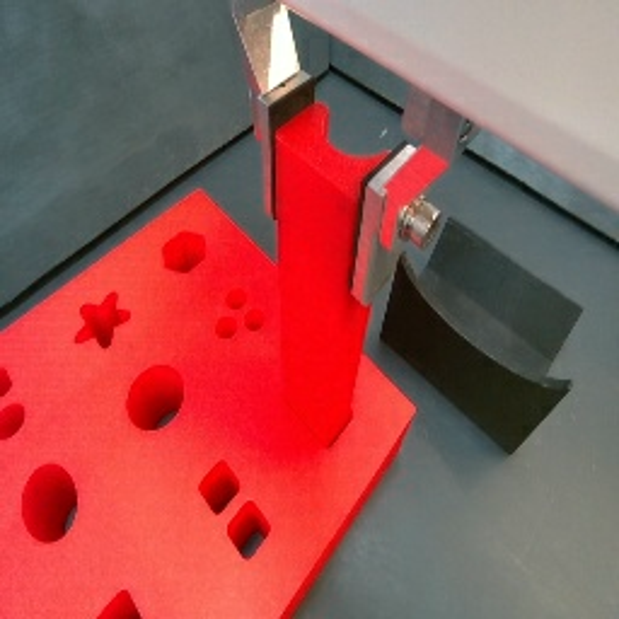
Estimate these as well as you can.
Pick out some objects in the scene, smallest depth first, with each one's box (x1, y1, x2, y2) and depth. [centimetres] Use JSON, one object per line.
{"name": "red board with holes", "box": [0, 193, 413, 619], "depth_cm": 21.5}
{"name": "black curved plastic part", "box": [382, 220, 583, 452], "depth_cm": 31.7}

